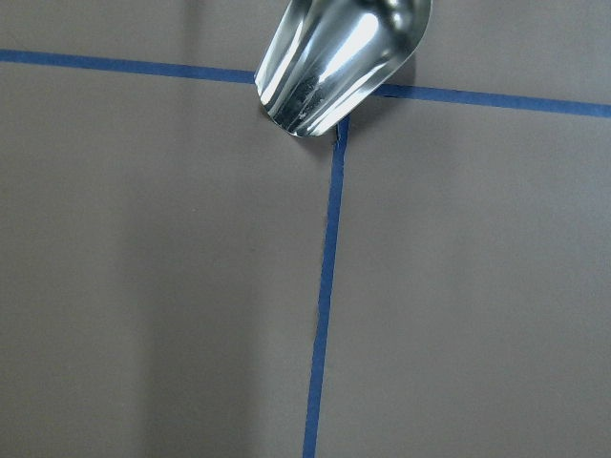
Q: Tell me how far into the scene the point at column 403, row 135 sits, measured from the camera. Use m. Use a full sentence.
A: In this image, the depth of the point at column 403, row 135 is roughly 0.355 m.
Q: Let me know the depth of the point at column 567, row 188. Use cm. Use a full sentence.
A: Measured from the camera, the point at column 567, row 188 is 35.3 cm away.
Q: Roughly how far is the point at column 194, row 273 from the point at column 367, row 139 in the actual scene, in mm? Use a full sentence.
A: The point at column 367, row 139 lies at a distance from the point at column 194, row 273 of about 177 mm.
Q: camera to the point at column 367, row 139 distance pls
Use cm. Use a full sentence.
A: The distance from the camera to the point at column 367, row 139 is 35.6 cm.
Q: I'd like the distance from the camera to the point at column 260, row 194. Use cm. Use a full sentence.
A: The point at column 260, row 194 has a depth from the camera of 35.8 cm.
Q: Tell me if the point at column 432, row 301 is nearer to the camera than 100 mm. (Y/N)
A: N
